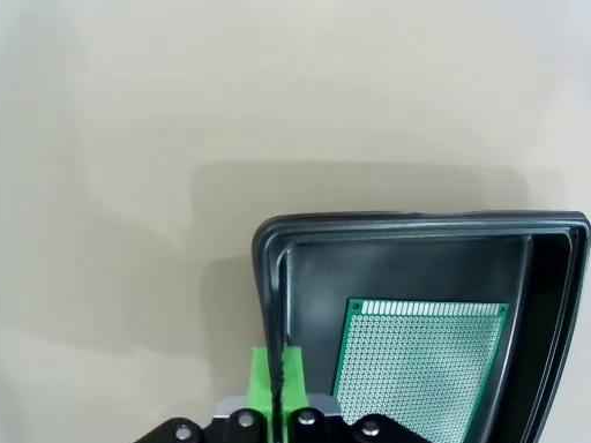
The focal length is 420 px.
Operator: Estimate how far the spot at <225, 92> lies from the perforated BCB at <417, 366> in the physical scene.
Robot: 13.2cm.
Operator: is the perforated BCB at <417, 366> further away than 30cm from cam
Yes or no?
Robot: No.
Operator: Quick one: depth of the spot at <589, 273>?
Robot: 18.6cm.
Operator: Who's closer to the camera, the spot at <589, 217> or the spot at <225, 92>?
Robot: The spot at <225, 92>.
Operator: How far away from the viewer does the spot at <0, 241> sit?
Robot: 13.8cm.
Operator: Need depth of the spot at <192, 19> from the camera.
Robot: 13.6cm.
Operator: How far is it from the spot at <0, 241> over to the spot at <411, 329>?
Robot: 17.0cm.
